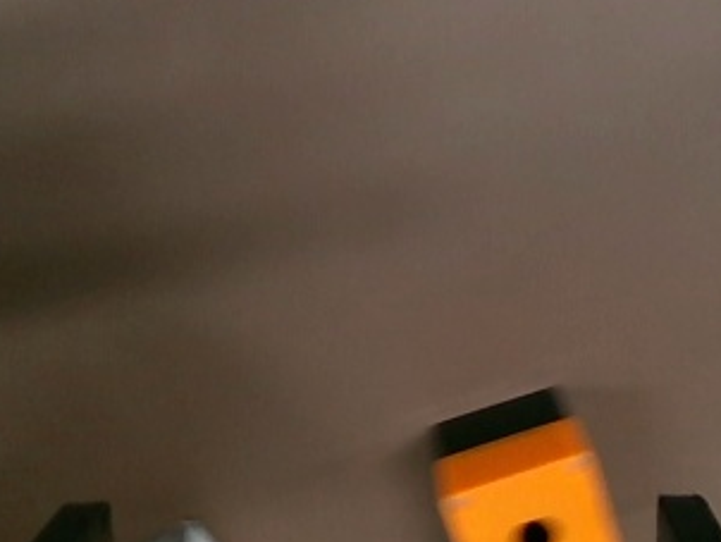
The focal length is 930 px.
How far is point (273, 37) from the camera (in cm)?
43.1
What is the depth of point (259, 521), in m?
0.508
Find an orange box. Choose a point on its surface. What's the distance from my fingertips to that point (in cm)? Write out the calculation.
Where the fingertips would meet: pixel (386, 514), depth ≈ 16.4 cm
Orange box: pixel (524, 502), depth ≈ 44.8 cm
Forward = object depth − fingertip depth = 44.8 − 16.4 = 28.4 cm
Right of the fingertips ≈ 4.8 cm
Down from the fingertips ≈ 9.8 cm
Straight-line distance = √(forward² + right² + down²) = √(28.4² + 4.8² + 9.8²) = 30.4 cm
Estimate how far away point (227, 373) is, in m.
0.480
